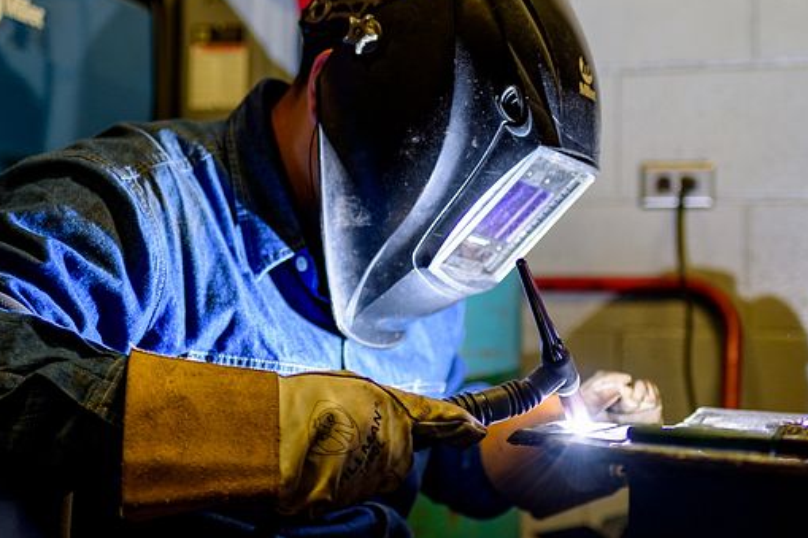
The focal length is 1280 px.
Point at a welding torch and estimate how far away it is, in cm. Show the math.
Position in the image: (537, 378)
Edges: (504, 419), (551, 319)
Size in pixels = √((551 − 504)² + (419 − 319)²) = 110 px
Physical size ≈ 8.9 cm
Distance = focal length × physical size / size in pixels = 1280 × 8.9 / 110 = 103.6 cm
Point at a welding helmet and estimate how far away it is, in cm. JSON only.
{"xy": [446, 130], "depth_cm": 106.4}
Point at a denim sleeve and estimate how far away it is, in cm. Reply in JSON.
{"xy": [40, 351], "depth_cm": 85.9}
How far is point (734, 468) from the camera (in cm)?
78.3
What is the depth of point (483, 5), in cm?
108.4
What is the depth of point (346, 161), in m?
1.110
